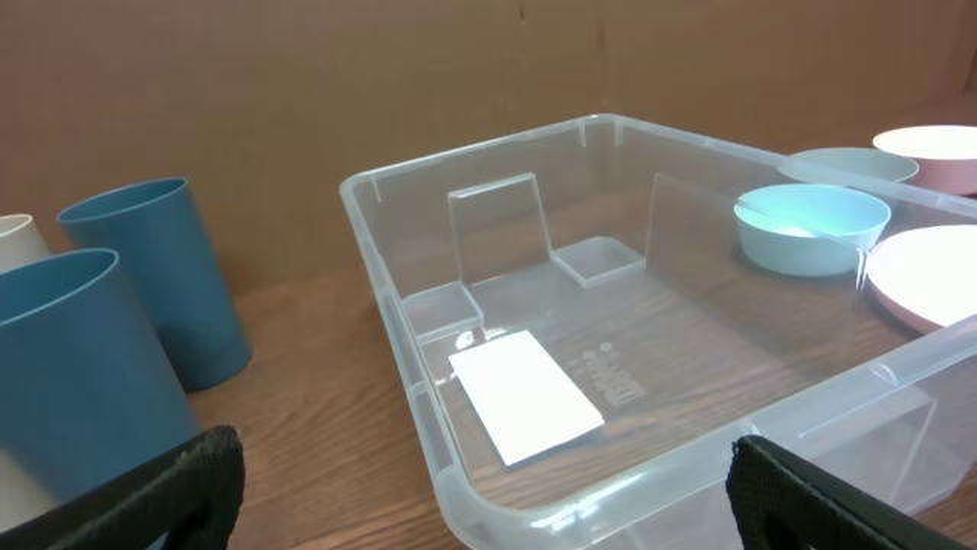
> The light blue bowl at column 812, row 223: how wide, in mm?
61 mm
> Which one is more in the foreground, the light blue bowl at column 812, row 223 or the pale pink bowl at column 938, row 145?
the light blue bowl
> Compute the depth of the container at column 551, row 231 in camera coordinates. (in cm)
51 cm
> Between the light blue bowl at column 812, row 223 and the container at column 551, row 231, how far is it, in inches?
9 in
